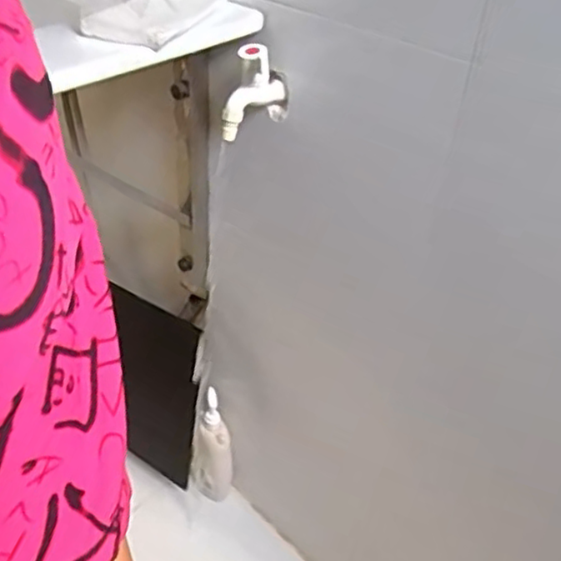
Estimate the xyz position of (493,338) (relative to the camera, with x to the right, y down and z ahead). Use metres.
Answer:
(0.218, 0.060, 0.737)

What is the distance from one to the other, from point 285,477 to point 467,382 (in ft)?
1.225

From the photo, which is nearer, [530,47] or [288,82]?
[530,47]

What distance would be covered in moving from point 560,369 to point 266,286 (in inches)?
13.63

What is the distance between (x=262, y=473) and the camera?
1078 millimetres

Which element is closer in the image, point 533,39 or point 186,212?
point 533,39

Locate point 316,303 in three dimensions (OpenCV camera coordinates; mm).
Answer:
(42, 28, 839)

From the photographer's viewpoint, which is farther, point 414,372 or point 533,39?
point 414,372

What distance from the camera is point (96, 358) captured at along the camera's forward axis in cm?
24.8

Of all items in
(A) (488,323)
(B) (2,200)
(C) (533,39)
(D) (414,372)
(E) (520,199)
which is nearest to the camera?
(B) (2,200)

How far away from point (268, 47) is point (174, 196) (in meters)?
0.248

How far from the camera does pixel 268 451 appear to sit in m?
1.045

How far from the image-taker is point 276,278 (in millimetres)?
860

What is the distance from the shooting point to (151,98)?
2.486ft

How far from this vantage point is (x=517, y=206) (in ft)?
2.068

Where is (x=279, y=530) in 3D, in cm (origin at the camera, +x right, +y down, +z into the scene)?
(-0.6, 39.7, 109.2)

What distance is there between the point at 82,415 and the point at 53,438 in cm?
2.0

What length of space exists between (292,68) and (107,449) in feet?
1.659

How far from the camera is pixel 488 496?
2.681 feet

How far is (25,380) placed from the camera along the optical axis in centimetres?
20.8

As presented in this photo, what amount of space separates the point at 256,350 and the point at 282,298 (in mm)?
124

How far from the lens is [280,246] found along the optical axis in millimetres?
826

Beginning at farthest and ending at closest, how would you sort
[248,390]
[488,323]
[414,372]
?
1. [248,390]
2. [414,372]
3. [488,323]
